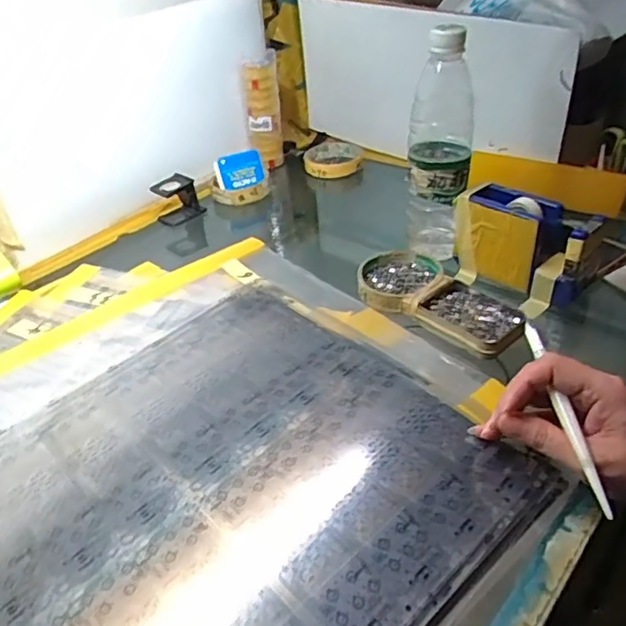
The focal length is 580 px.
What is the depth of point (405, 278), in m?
0.565
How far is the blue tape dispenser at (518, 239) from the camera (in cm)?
56.0
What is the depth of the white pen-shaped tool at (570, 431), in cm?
36.8
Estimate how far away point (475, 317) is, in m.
0.510
